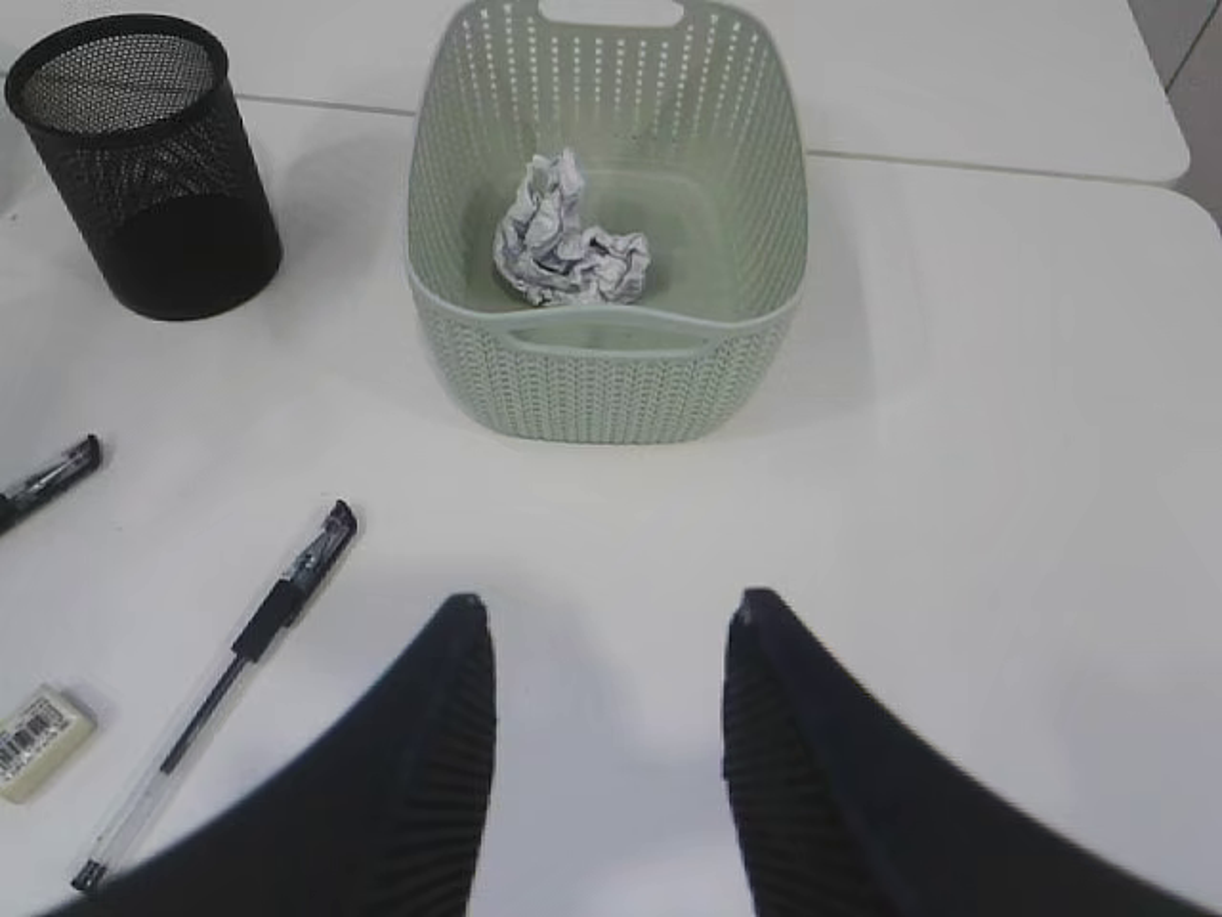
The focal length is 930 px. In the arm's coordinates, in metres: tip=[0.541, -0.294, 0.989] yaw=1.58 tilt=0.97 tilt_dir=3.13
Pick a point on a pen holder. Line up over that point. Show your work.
Pen holder: pixel (144, 165)
Going straight down, the gripper lands at: (571, 841)
Error right in the image ≈ -0.167 m
Error up in the image ≈ 0.234 m
Image right, in the arm's axes = (cos(yaw), sin(yaw)) = (cos(1.58), sin(1.58)) = (-0.009, 1.000)
Image up, in the arm's axes = (-sin(yaw), cos(yaw)) = (-1.000, -0.009)
Move = error right × image right + error up × image up = -0.167 × (-0.009, 1.000) + 0.234 × (-1.000, -0.009) = (-0.232, -0.169) m
Target = tip + move = (0.541, -0.294) + (-0.232, -0.169) = (0.309, -0.463) m
Distance to move = √((-0.232)² + (-0.169)²) = 0.287 m
Already lined up (within 0.02 m)? 0.287 ≥ 0.02, so no
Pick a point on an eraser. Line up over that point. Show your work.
Eraser: pixel (41, 736)
Going straight down, the gripper lands at: (571, 841)
Error right in the image ≈ -0.174 m
Error up in the image ≈ 0.033 m
Image right, in the arm's axes = (cos(yaw), sin(yaw)) = (cos(1.58), sin(1.58)) = (-0.009, 1.000)
Image up, in the arm's axes = (-sin(yaw), cos(yaw)) = (-1.000, -0.009)
Move = error right × image right + error up × image up = -0.174 × (-0.009, 1.000) + 0.033 × (-1.000, -0.009) = (-0.031, -0.174) m
Target = tip + move = (0.541, -0.294) + (-0.031, -0.174) = (0.510, -0.468) m
Distance to move = √((-0.031)² + (-0.174)²) = 0.177 m
Already lined up (within 0.02 m)? 0.177 ≥ 0.02, so no
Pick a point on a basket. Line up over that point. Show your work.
Basket: pixel (613, 373)
Going straight down, the gripper lands at: (571, 841)
Error right in the image ≈ 0.013 m
Error up in the image ≈ 0.148 m
Image right, in the arm's axes = (cos(yaw), sin(yaw)) = (cos(1.58), sin(1.58)) = (-0.009, 1.000)
Image up, in the arm's axes = (-sin(yaw), cos(yaw)) = (-1.000, -0.009)
Move = error right × image right + error up × image up = 0.013 × (-0.009, 1.000) + 0.148 × (-1.000, -0.009) = (-0.148, 0.012) m
Target = tip + move = (0.541, -0.294) + (-0.148, 0.012) = (0.393, -0.282) m
Distance to move = √((-0.148)² + 0.012²) = 0.148 m
Already lined up (within 0.02 m)? 0.148 ≥ 0.02, so no
